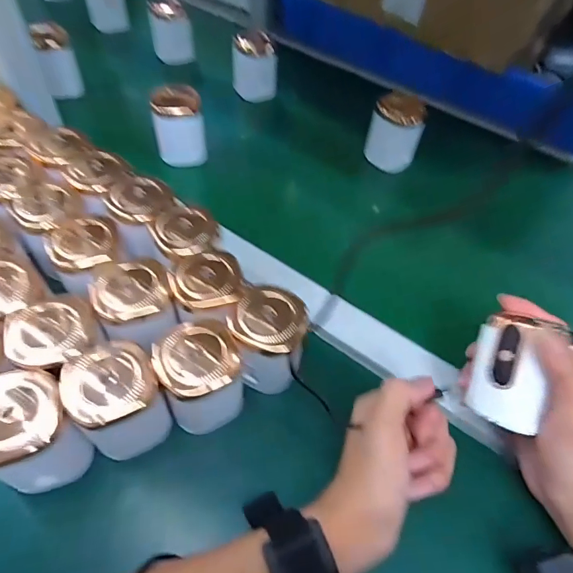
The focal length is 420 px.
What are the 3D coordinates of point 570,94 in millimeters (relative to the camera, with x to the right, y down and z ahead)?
(371, -250, 543)

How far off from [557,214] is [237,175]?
0.472 metres

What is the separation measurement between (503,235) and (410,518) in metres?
0.473

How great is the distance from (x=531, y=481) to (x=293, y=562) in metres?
0.183

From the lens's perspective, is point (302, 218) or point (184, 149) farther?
point (302, 218)

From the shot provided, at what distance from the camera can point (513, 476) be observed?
1.028ft

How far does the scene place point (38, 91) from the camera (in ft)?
1.547

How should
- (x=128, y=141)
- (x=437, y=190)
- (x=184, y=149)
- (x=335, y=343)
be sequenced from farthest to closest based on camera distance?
(x=437, y=190)
(x=128, y=141)
(x=184, y=149)
(x=335, y=343)

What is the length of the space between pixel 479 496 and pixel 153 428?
24.7cm

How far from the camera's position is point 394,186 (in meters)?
0.675

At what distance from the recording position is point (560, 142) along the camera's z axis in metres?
0.578

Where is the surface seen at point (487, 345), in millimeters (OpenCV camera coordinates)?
(141, 41, 296)

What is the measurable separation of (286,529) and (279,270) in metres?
0.238

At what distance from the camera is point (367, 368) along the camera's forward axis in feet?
1.216

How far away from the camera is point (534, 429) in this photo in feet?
0.910

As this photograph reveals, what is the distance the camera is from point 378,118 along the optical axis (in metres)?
0.503

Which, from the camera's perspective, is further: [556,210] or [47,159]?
[556,210]

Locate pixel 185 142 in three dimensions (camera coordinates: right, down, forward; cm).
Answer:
(-11.8, -16.8, 49.1)

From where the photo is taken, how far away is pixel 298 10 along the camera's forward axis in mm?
686

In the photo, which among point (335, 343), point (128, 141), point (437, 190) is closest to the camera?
point (335, 343)

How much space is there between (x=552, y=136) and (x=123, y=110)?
0.607 metres

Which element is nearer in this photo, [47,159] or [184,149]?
[47,159]

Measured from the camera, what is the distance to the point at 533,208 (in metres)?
0.606
